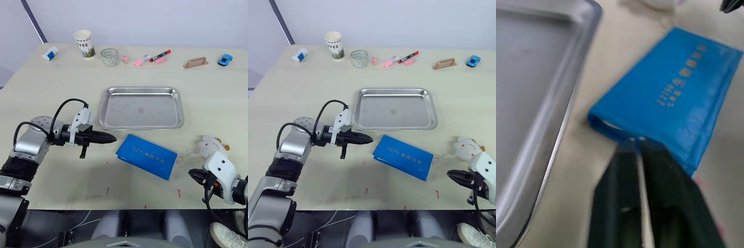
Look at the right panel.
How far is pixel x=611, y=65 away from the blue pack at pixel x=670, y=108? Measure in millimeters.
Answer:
Roughly 88 mm.
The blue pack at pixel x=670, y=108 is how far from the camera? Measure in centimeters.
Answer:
Roughly 15.7 cm.
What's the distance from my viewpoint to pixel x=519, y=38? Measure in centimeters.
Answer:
Roughly 23.3 cm.
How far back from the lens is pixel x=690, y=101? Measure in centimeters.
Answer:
Roughly 16.4 cm.
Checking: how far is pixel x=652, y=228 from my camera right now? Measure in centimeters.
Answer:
Roughly 6.6 cm.
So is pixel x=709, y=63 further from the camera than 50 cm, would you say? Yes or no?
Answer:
No.
